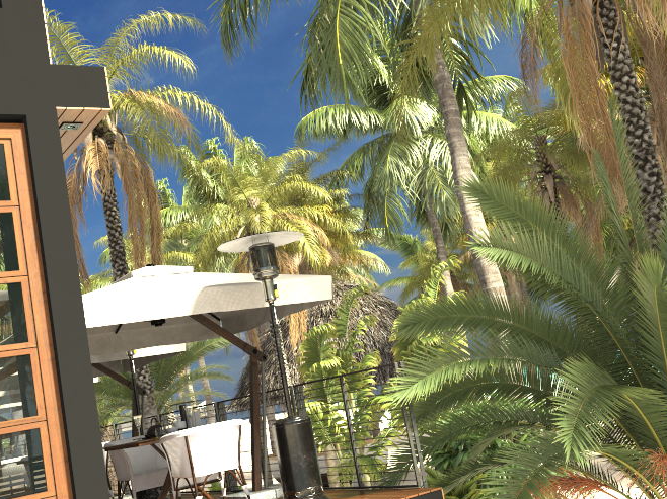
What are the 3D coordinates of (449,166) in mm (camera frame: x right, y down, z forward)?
(4011, -2871, 30874)

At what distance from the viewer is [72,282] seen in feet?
18.8

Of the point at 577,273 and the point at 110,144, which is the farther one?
the point at 110,144

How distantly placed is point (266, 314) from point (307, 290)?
53.5 inches

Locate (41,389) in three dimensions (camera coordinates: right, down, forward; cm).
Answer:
(-178, 85, 555)

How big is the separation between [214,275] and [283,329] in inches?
737

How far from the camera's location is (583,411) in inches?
236

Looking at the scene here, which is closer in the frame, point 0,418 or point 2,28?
point 0,418

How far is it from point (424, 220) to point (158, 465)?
27397mm

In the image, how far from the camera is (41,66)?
5936mm

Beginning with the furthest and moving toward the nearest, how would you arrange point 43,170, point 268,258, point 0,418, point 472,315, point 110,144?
point 110,144
point 472,315
point 268,258
point 43,170
point 0,418

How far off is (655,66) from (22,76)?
8.04 metres

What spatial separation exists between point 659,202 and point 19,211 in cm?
711

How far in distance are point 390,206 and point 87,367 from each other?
26.7 meters

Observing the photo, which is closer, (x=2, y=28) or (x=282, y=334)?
(x=2, y=28)

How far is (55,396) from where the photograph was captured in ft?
18.3

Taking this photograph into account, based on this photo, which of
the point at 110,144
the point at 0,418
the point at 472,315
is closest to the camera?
the point at 0,418

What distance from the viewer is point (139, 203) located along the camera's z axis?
21305 mm

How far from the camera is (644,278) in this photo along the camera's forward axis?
661 centimetres

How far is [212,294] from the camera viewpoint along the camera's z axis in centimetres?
740

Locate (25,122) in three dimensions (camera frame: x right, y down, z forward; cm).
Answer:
(-197, -81, 583)

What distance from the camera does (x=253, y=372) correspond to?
28.6 ft

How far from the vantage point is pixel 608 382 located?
665cm
